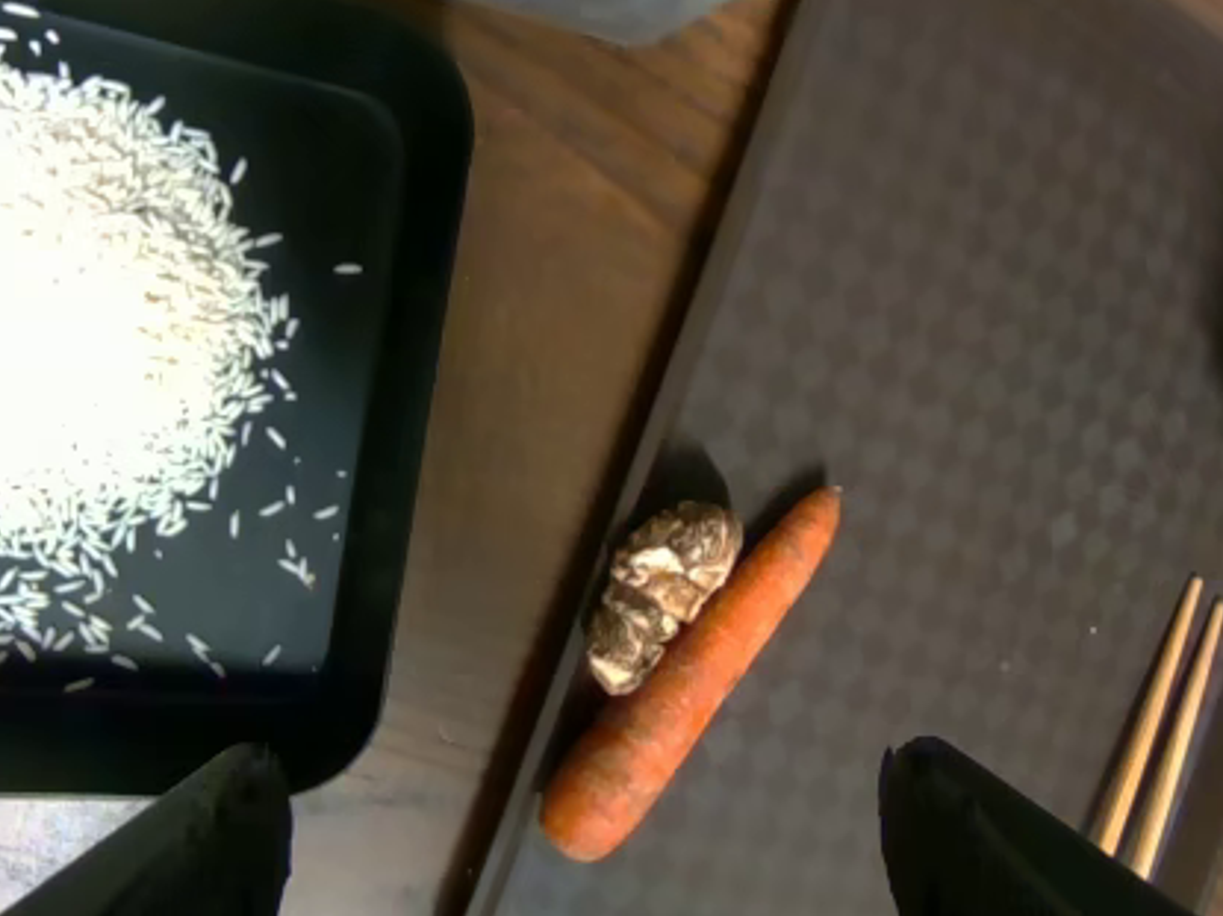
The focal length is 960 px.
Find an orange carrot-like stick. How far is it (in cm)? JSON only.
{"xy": [623, 761], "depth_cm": 26.9}
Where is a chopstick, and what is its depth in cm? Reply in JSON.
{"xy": [1127, 779], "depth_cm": 36.8}
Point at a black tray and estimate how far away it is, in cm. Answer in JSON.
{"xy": [328, 98], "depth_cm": 24.9}
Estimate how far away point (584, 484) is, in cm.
28.8
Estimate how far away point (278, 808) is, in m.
0.096
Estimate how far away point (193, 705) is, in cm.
25.4
